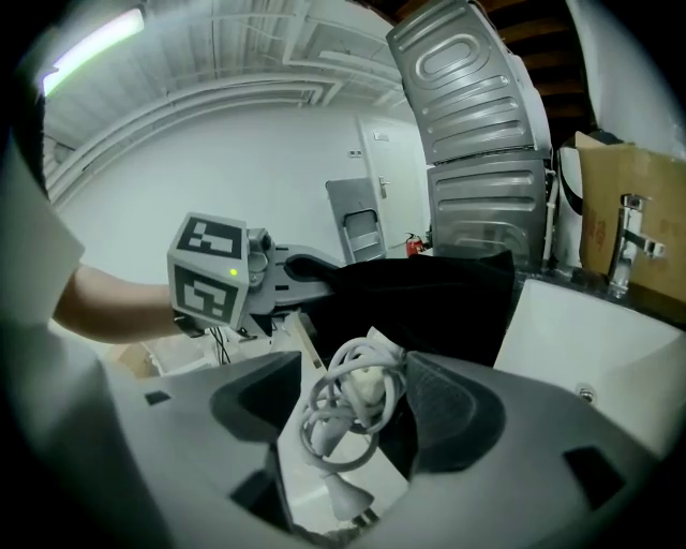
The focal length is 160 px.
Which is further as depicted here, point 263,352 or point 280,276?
point 263,352

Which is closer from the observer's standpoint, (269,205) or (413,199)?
(269,205)

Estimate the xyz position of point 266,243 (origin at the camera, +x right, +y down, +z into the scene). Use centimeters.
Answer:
(-8.8, -3.1, 16.0)

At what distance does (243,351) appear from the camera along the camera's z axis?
3.929ft

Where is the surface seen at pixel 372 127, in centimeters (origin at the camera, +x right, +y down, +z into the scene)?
(37.1, -224.8, 197.3)

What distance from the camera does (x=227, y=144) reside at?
3.969ft

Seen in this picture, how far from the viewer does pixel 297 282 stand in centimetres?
16.6

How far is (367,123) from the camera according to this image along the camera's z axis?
191.7cm

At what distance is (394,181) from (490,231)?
7.520ft

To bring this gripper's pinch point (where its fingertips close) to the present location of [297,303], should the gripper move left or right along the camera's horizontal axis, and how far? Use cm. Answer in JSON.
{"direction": "left", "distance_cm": 4.6}

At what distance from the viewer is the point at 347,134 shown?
1834 millimetres

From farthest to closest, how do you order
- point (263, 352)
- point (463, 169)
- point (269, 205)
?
point (269, 205) → point (263, 352) → point (463, 169)

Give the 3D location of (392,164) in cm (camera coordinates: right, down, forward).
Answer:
(72.6, -176.8, 230.0)

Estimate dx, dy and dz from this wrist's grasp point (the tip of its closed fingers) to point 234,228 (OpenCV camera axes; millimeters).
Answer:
(-105, -96, 29)

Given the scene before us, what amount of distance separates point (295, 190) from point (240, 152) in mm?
755

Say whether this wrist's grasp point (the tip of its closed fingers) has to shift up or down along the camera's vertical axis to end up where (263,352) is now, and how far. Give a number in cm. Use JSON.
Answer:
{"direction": "down", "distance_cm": 67.3}

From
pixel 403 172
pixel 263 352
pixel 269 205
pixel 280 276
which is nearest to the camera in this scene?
pixel 280 276

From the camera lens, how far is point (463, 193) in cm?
56.7

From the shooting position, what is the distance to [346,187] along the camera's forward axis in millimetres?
1817

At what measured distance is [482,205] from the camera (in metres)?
0.517

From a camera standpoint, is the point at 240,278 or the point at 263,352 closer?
the point at 240,278

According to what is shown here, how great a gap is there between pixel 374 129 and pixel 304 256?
2880 millimetres

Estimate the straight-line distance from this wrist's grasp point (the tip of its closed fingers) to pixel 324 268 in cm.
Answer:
11.6

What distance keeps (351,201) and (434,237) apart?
1.362 metres

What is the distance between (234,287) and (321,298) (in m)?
0.087

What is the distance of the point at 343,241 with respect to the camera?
193.9 cm

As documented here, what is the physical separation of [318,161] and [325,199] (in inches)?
19.74
